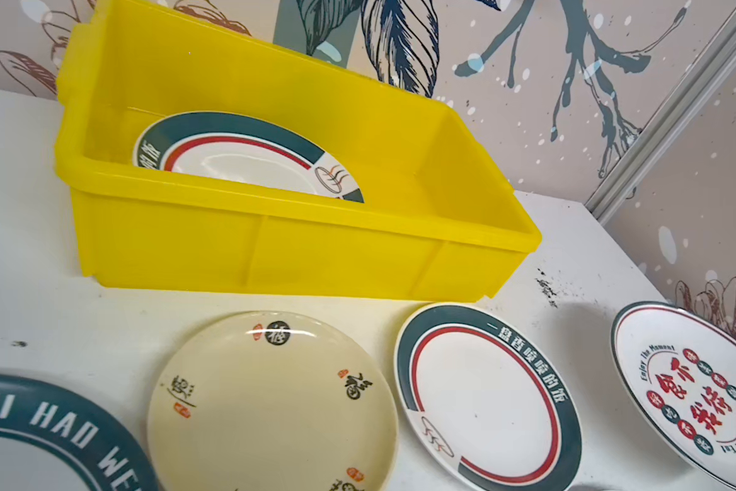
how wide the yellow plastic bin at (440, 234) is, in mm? 349mm
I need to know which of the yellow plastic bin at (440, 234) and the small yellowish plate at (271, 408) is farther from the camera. the yellow plastic bin
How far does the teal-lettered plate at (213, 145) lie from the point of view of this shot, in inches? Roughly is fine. 16in
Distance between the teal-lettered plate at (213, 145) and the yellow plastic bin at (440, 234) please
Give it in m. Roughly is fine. 0.24m
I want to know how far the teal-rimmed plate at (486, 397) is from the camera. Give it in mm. 371mm
